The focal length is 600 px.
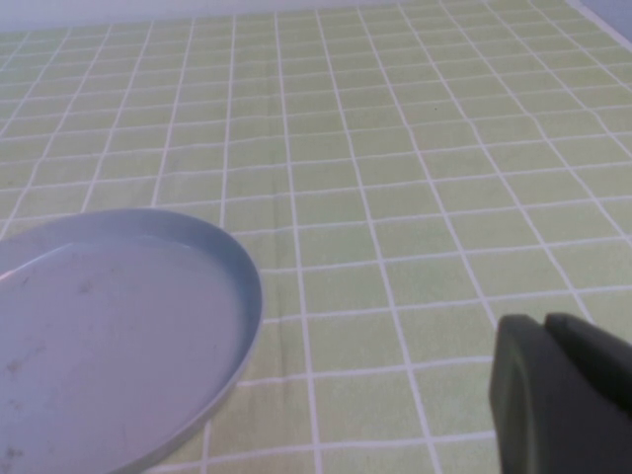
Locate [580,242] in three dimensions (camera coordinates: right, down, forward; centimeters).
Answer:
(16.3, -0.5, 37.1)

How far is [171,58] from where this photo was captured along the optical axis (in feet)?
2.10

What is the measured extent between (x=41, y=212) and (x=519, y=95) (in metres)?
0.40

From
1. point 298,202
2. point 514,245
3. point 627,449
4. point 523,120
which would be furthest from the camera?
point 523,120

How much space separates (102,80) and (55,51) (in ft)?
0.38

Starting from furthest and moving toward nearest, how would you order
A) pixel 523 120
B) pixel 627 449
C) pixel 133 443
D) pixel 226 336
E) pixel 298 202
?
1. pixel 523 120
2. pixel 298 202
3. pixel 226 336
4. pixel 133 443
5. pixel 627 449

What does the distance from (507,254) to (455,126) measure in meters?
0.16

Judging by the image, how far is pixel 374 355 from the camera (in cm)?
31.0

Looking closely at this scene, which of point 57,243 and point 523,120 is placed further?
point 523,120

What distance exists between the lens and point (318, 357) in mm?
311

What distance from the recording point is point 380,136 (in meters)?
0.49

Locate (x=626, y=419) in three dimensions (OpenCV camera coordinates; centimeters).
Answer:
(4.1, 2.2, 8.0)

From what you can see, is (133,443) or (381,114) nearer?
(133,443)

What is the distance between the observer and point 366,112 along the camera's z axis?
20.52 inches

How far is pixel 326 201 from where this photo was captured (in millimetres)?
420

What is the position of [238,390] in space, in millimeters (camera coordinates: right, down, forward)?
(-37, 70, 297)

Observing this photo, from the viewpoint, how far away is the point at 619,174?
42.5 cm

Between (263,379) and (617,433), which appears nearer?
(617,433)

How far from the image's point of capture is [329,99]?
1.791ft

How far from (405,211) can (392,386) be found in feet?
0.48

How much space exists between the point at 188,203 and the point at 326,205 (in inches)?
3.92

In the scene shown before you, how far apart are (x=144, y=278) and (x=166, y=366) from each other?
74 millimetres

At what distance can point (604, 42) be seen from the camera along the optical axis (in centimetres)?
60.7
